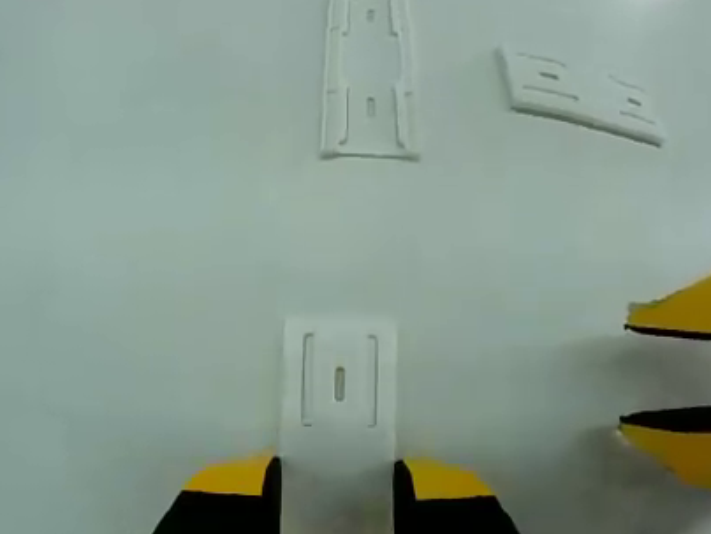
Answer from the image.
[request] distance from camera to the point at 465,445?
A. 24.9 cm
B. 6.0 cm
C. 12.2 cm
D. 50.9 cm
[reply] C.
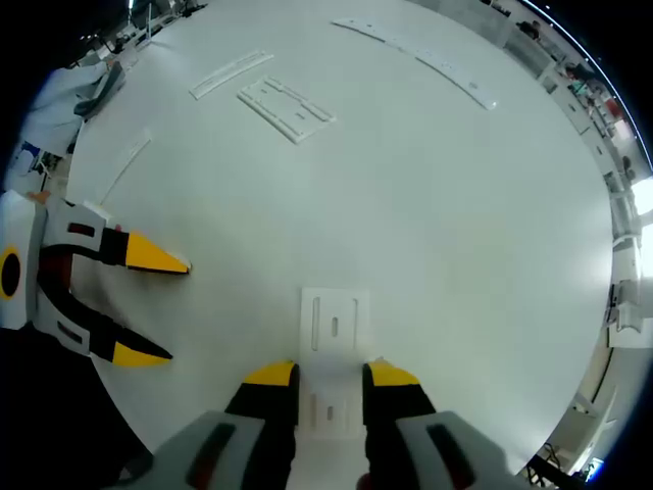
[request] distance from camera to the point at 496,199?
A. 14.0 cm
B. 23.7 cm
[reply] A.
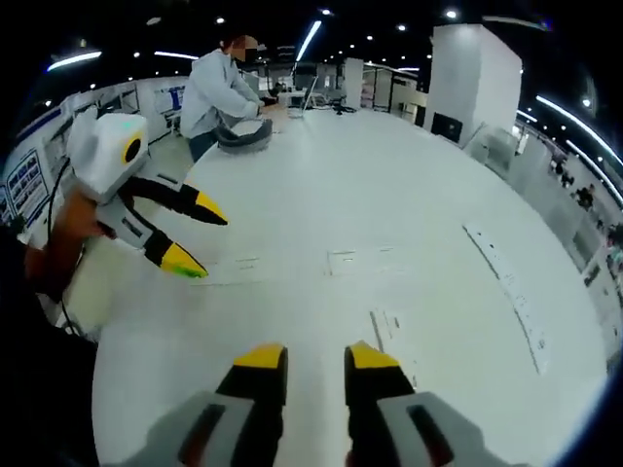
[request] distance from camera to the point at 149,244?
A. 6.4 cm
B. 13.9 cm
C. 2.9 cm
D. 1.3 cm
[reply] B.
